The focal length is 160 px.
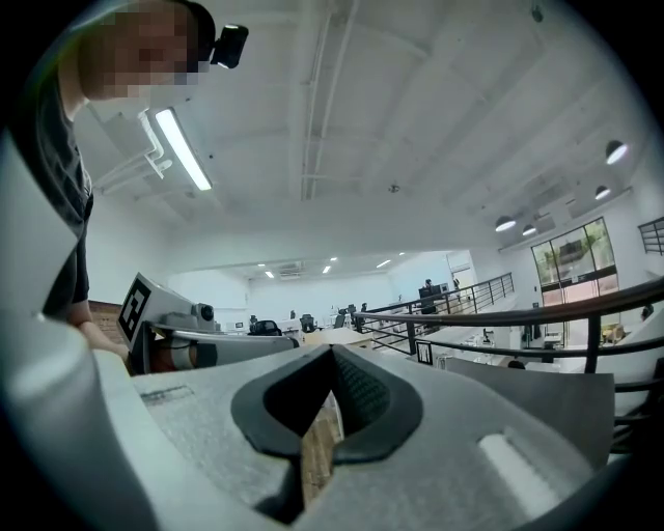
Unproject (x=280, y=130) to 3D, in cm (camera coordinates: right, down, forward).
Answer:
(-69.3, -177.3, 161.5)

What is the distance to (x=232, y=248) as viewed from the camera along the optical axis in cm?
252.5

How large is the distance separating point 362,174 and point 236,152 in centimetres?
225.4

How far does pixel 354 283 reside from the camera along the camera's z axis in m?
5.725

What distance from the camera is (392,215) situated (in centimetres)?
333.9

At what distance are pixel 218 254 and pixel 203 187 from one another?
4.248 feet

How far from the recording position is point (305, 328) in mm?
4981

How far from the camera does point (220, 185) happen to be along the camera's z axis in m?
2.159

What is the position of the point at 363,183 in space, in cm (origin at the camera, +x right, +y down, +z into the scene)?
(61.6, -170.4, 298.5)

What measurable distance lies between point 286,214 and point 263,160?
106.3 cm

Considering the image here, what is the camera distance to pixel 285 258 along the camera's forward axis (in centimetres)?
272.2

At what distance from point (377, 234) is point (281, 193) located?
2089 millimetres

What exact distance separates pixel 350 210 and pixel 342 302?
11.712ft

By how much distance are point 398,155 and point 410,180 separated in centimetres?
86.5

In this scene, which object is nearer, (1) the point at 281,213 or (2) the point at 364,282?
(1) the point at 281,213

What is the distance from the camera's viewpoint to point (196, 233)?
7.861 ft

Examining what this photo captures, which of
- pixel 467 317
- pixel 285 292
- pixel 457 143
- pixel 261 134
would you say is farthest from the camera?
pixel 285 292

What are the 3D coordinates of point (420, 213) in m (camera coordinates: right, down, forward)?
(2.180, -1.319, 3.536)

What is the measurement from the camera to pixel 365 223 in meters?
3.166

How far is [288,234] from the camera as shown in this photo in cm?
279.5

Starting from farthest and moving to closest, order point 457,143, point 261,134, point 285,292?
point 285,292
point 457,143
point 261,134

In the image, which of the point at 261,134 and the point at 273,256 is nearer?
the point at 261,134
